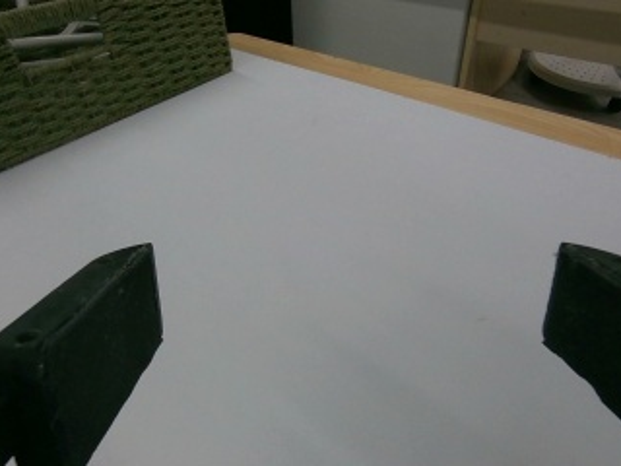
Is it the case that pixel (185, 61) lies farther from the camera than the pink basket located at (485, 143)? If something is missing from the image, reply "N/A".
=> N/A
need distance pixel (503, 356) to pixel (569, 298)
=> 15.9 centimeters.
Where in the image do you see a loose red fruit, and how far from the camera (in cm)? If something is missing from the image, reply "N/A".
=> N/A
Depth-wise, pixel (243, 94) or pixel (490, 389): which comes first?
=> Pixel (490, 389).
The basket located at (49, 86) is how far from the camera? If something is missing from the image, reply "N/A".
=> 39.3 centimeters.
